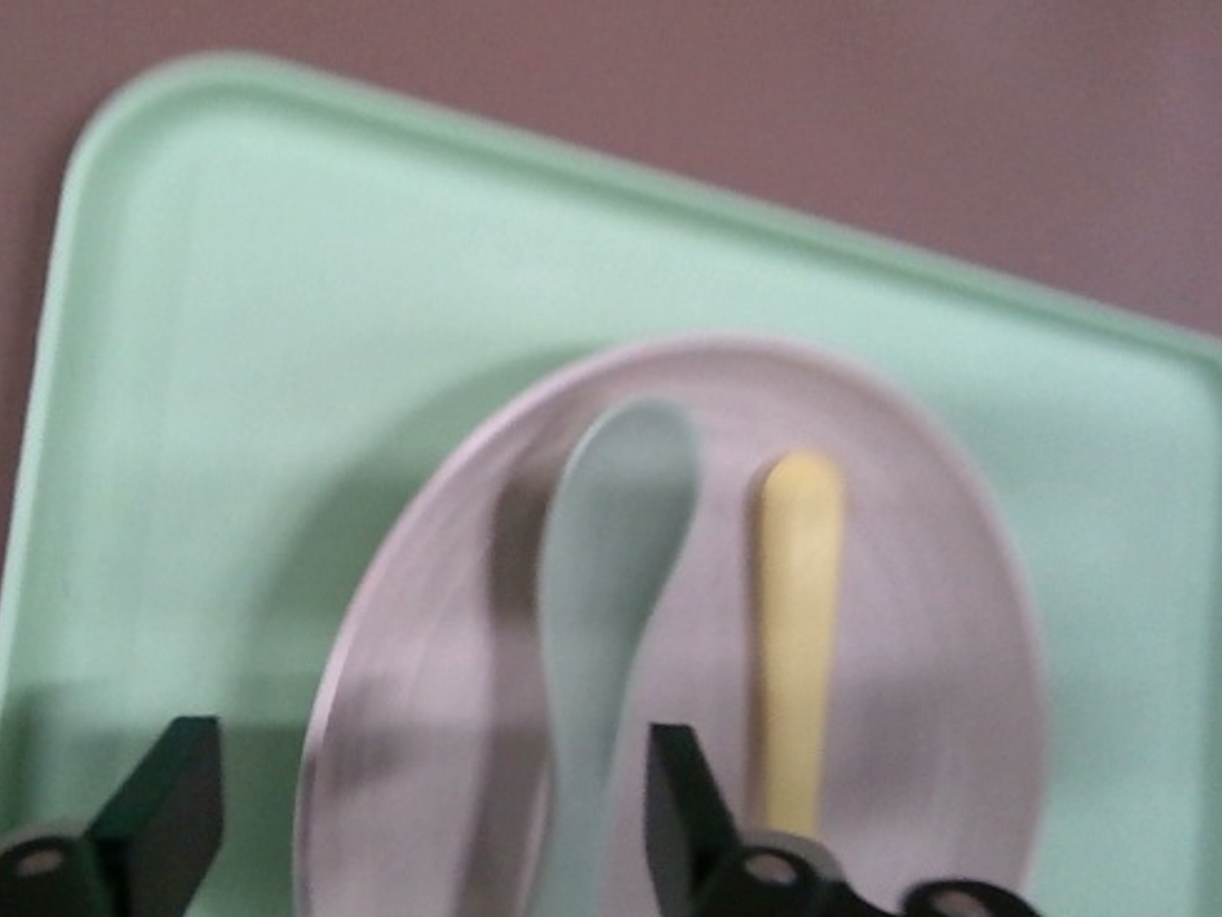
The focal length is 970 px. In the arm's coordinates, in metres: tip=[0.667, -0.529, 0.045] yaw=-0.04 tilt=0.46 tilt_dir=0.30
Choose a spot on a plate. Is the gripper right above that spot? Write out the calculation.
Plate: at (937, 647)
Spot straight below the gripper: (381, 759)
Gap right in the picture ≈ 0.153 m
Gap up in the picture ≈ 0.009 m
Picture right, in the arm's axes = (cos(yaw), sin(yaw)) = (cos(-0.04), sin(-0.04)) = (0.999, -0.040)
Picture up, in the arm's axes = (-sin(yaw), cos(yaw)) = (0.040, 0.999)
Move = gap right × picture right + gap up × picture up = 0.153 × (0.999, -0.040) + 0.009 × (0.040, 0.999) = (0.153, 0.003) m
New position = tip + move = (0.667, -0.529) + (0.153, 0.003) = (0.820, -0.526) m
Length of the move = √(0.153² + 0.003²) = 0.153 m
Lined up (within 0.02 m)? 0.153 ≥ 0.02, so no
